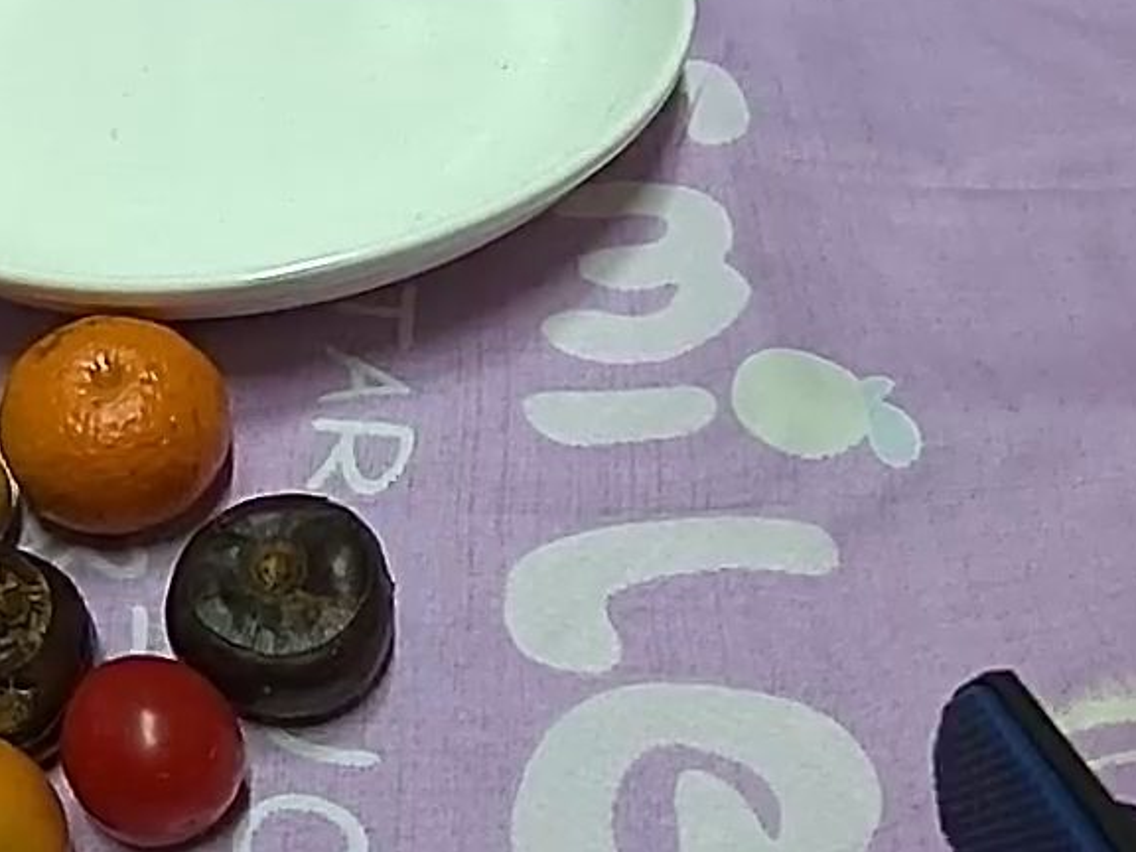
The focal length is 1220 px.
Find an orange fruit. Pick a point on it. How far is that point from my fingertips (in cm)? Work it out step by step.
Where the fingertips would meet: at (447, 677), depth ≈ 12.9 cm
Orange fruit: at (109, 421), depth ≈ 21.9 cm
Ahead = object depth - fingertip depth = 21.9 - 12.9 = 9.0 cm
Right of the fingertips ≈ -6.2 cm
Down from the fingertips ≈ -2.2 cm
Total distance = √(ahead² + right² + down²) = √(9.0² + (-6.2)² + (-2.2)²) = 11.1 cm
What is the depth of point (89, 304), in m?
0.24
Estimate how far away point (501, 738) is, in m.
0.21
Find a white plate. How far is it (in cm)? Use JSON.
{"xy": [184, 56], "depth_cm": 33.6}
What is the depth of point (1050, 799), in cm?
8.3
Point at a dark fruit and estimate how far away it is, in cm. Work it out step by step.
Pixel: (283, 608)
Edges: (166, 608), (393, 608)
Span in pixels = 393 - 166 = 227 px
Actual span ≈ 4.0 cm
Depth = focal length × actual span / span in pixels = 1220 × 4.0 / 227 = 21.5 cm
